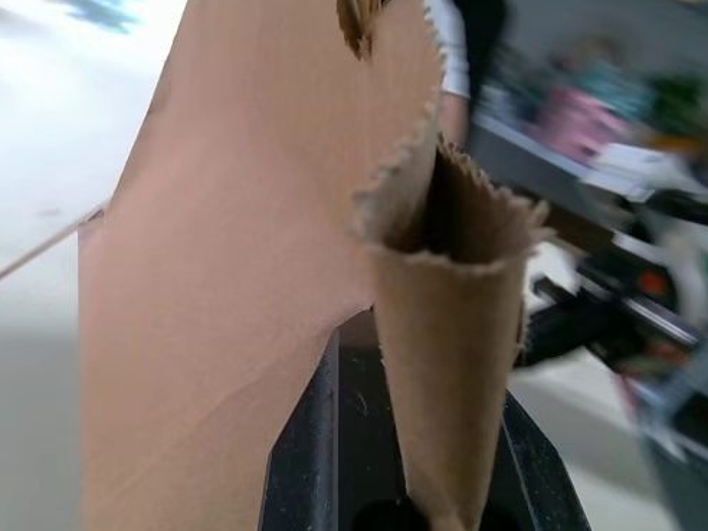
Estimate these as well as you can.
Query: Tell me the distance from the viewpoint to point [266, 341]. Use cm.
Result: 10.6
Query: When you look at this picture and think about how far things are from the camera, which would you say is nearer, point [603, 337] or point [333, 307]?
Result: point [333, 307]
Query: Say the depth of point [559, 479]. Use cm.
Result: 6.6
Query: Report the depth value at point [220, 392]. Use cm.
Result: 11.2
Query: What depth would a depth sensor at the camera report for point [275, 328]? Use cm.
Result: 10.5
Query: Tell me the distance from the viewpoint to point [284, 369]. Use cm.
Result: 10.1
